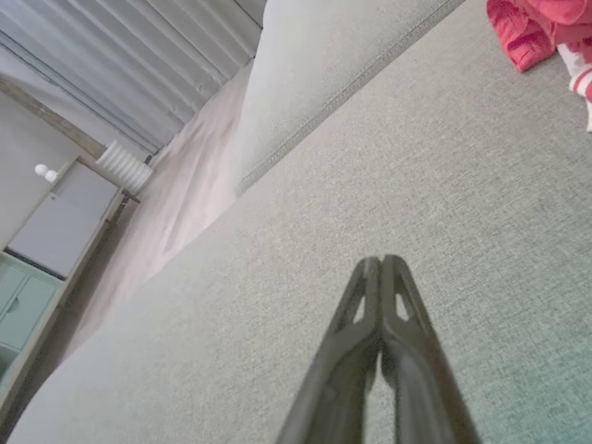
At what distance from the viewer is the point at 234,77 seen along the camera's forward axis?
367.1 centimetres

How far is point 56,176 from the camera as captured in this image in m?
2.88

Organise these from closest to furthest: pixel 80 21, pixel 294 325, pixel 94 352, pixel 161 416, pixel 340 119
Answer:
pixel 294 325, pixel 161 416, pixel 340 119, pixel 94 352, pixel 80 21

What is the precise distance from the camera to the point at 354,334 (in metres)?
0.08

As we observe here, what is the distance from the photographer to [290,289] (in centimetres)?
26.1

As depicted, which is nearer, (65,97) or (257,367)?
(257,367)

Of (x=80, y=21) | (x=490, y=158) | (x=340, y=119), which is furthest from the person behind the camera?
(x=80, y=21)

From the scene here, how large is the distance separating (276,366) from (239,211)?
0.728ft

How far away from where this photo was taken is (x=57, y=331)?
8.725 ft

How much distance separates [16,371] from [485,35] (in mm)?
2422

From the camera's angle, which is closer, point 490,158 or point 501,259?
point 501,259

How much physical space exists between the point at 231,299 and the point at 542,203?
222 mm

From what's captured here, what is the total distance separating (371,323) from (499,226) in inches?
4.81

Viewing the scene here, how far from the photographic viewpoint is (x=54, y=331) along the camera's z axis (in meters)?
2.72

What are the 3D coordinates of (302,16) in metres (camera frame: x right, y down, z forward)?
(0.016, -0.441, 0.905)

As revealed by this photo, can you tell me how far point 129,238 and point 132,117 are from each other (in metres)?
1.69

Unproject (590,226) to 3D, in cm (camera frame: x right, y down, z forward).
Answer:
(11.3, 0.2, 14.0)

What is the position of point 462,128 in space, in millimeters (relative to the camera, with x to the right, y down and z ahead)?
(97, -55, 230)

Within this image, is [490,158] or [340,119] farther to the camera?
[340,119]

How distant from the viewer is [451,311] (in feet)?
0.55

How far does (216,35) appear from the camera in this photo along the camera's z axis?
3.62 m

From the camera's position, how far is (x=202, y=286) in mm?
367

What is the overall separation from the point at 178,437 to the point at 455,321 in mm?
192
